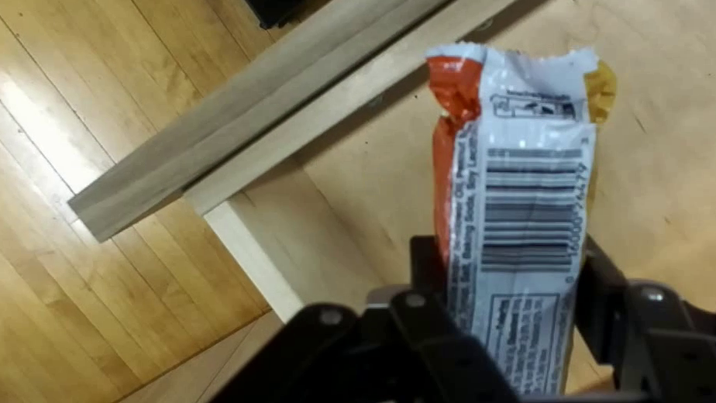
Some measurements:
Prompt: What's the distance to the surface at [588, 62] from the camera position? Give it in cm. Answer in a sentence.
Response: The z-distance from the camera to the surface at [588, 62] is 14.6 cm.

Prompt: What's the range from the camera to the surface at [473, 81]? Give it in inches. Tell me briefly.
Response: The depth of the surface at [473, 81] is 5.7 in.

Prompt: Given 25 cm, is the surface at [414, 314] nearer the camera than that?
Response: yes

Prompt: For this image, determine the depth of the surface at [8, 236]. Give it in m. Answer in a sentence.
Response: Measured from the camera, the surface at [8, 236] is 1.293 m away.

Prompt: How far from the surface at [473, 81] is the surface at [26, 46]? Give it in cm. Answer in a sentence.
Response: The actual distance between the surface at [26, 46] and the surface at [473, 81] is close to 122.9 cm.

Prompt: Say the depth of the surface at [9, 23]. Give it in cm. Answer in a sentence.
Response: From the viewpoint of this photo, the surface at [9, 23] is 113.8 cm away.

